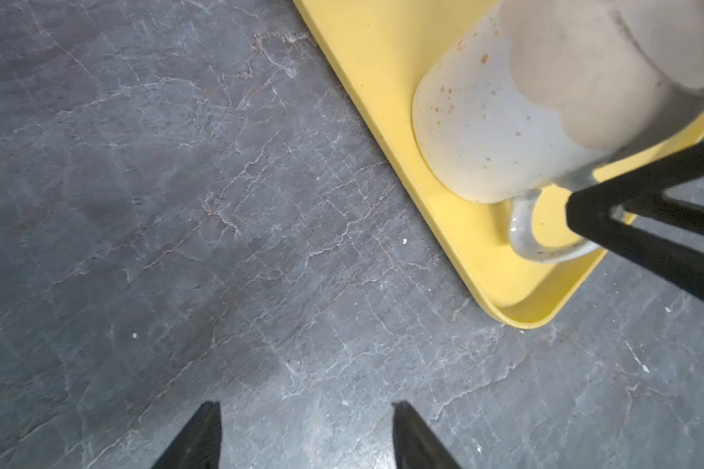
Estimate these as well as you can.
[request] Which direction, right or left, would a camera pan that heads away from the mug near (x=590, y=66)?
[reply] Left.
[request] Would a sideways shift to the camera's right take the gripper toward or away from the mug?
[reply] Toward.
